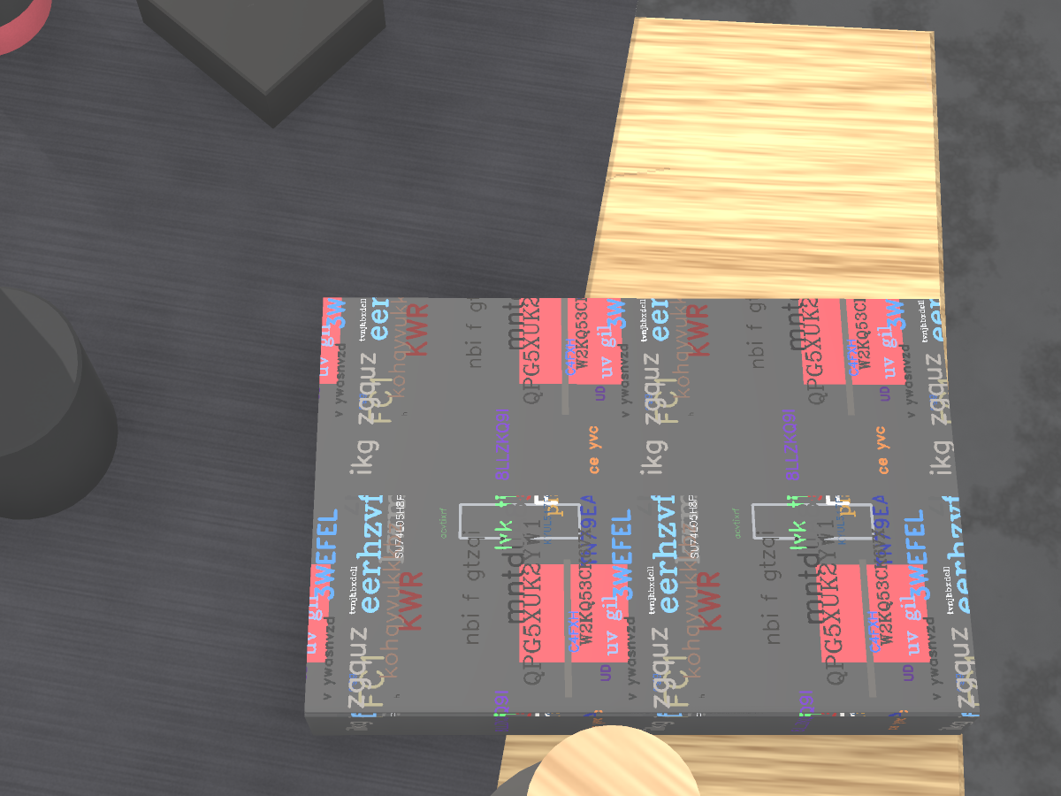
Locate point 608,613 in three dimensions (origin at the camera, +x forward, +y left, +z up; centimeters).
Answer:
(53.5, -2.3, -6.3)

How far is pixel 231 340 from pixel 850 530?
0.207 metres

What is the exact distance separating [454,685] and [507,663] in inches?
0.65

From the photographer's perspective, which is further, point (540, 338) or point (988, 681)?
point (988, 681)

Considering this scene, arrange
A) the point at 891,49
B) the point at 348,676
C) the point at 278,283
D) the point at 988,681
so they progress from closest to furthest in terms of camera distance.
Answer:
the point at 348,676
the point at 278,283
the point at 891,49
the point at 988,681

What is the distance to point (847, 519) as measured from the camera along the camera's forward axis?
0.547 metres

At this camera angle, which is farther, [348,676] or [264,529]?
[264,529]

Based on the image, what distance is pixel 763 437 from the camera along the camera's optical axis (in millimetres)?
557

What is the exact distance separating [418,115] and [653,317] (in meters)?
0.120

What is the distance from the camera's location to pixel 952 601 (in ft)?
1.765

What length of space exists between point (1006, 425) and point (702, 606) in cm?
89.3

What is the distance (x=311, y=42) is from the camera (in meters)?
0.614

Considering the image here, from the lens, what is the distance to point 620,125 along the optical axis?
0.630 metres

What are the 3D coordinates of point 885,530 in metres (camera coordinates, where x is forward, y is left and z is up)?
(0.546, -0.106, -0.039)

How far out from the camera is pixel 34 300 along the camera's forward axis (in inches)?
21.27

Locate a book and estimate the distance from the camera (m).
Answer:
(637,519), 0.547 m

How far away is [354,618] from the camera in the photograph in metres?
0.534

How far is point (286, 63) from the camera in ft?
2.004
